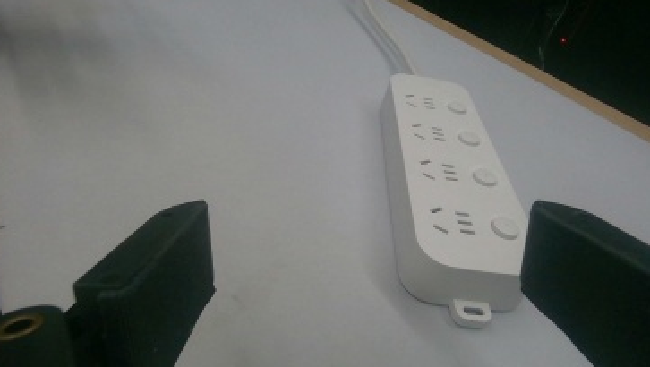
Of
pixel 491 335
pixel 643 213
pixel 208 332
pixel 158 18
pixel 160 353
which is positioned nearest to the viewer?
pixel 160 353

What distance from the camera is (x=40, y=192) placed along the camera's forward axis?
209 mm

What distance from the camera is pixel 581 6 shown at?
142.8cm

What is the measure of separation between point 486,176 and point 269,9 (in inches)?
14.58

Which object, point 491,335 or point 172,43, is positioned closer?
point 491,335

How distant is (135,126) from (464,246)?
225 mm

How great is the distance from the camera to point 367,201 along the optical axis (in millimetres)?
249

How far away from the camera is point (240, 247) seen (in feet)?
0.672

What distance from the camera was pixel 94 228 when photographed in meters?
0.198

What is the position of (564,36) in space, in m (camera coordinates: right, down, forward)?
(0.915, -0.560, 1.495)

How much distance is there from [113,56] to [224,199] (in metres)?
0.201

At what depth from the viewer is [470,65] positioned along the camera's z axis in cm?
45.0

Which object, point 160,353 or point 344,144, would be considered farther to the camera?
point 344,144

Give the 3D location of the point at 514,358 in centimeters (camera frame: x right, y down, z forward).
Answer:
(9.0, 8.3, 18.1)

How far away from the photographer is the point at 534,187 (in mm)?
290

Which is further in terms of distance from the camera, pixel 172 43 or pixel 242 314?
pixel 172 43

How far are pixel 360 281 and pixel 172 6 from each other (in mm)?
399

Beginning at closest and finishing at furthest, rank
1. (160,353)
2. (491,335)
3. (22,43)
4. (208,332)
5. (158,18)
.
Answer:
(160,353)
(208,332)
(491,335)
(22,43)
(158,18)

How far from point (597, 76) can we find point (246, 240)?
1607 millimetres

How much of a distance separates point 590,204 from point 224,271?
263 mm

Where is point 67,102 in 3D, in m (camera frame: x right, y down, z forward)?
(-0.182, -0.057, 0.274)

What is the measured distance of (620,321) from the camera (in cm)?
7.0

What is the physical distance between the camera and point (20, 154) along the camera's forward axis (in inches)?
8.99
